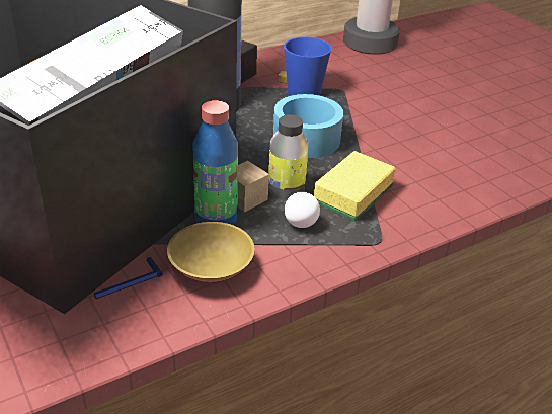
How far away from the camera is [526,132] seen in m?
1.053

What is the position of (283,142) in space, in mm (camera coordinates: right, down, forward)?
(9, -79, 842)

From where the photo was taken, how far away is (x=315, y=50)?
1.099 meters

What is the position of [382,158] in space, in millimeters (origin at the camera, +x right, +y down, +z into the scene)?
(151, -69, 976)

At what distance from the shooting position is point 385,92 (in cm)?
113.6

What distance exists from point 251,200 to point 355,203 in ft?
0.419

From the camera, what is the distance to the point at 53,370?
25.84 inches

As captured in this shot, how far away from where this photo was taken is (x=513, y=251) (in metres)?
2.181

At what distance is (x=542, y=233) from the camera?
226.2 centimetres

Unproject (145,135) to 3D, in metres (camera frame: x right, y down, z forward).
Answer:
(-0.135, -0.075, 0.716)

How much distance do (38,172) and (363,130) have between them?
0.553 metres

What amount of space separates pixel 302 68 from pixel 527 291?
129.6cm

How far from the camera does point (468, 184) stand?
0.933 metres

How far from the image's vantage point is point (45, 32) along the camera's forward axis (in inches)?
38.48

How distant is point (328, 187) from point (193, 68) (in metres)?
0.228

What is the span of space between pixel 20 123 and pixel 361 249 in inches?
16.13

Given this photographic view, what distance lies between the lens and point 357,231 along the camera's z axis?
84.0cm
